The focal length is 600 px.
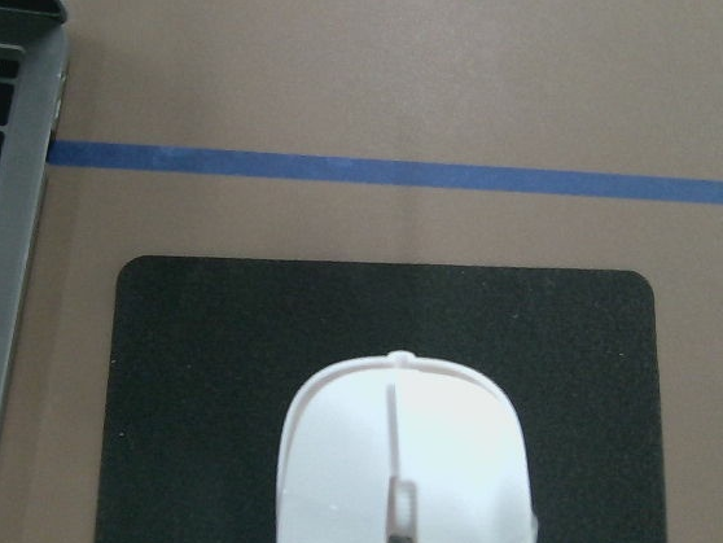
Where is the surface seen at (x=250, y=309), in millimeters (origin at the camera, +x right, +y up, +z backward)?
(-42, -14, -225)

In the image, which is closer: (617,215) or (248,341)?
(248,341)

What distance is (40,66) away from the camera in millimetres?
223

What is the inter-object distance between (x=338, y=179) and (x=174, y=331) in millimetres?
85

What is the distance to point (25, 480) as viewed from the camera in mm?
209

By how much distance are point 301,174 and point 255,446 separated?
0.104 meters

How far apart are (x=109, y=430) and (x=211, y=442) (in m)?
0.037

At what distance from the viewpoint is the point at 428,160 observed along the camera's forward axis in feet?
0.790

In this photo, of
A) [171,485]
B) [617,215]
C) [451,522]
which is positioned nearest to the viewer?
[451,522]

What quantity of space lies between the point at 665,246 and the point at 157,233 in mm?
202

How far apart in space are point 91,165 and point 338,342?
116 millimetres

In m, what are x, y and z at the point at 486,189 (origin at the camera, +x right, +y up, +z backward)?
(0.050, 0.033, -0.242)

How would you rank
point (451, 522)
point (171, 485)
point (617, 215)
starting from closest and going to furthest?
1. point (451, 522)
2. point (171, 485)
3. point (617, 215)

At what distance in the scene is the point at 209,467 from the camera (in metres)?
0.216

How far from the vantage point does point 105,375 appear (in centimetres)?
21.7

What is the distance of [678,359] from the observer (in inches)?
9.46

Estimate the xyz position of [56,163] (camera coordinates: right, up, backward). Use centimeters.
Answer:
(-11.6, 4.1, -22.6)

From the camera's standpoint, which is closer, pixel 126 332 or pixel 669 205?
pixel 126 332

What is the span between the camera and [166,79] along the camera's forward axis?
23.4cm

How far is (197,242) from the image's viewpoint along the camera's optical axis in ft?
0.745

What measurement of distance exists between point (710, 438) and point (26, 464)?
0.257 meters

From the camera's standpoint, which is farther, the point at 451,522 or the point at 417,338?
the point at 417,338

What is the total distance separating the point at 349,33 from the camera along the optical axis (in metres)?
0.245
